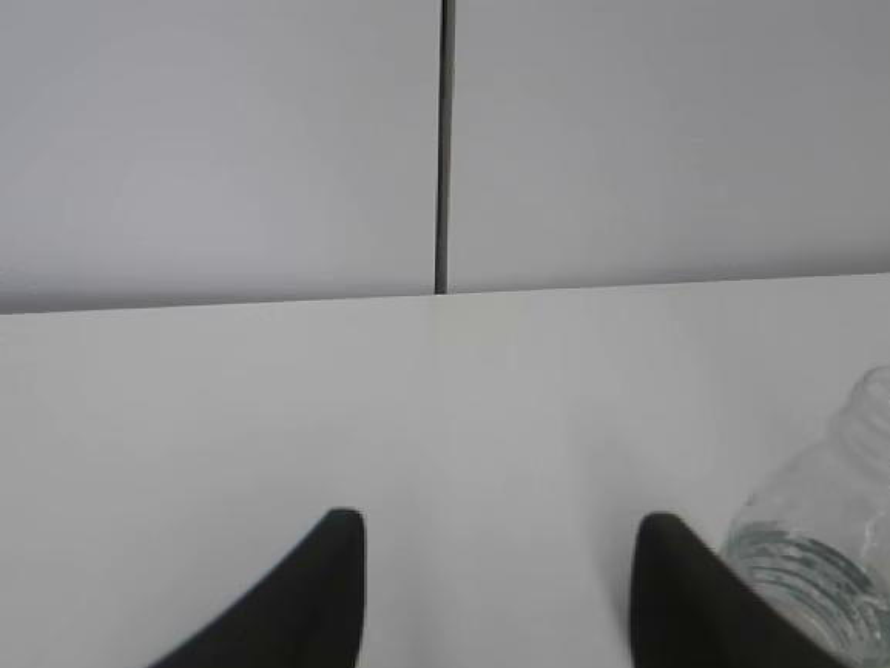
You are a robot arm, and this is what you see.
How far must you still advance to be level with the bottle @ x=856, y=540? 79 mm
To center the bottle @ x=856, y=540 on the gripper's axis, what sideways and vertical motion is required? right: 98 mm, down: 54 mm
